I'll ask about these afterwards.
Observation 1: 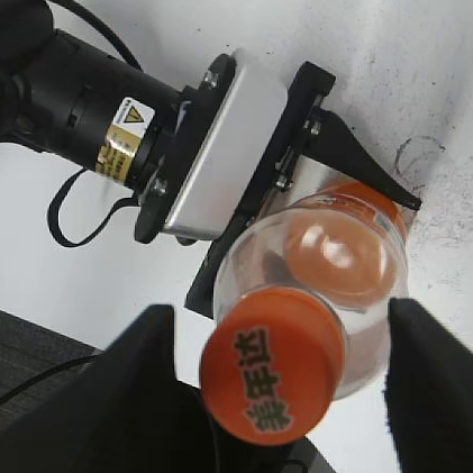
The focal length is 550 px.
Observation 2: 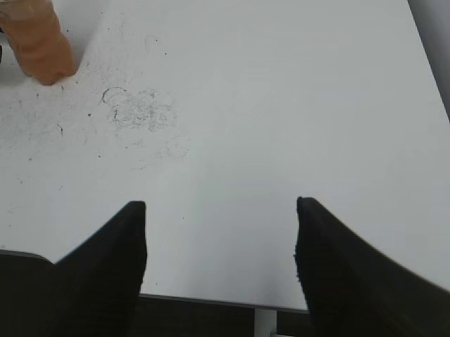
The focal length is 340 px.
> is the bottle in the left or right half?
left
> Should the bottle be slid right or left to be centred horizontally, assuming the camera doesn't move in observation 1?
left
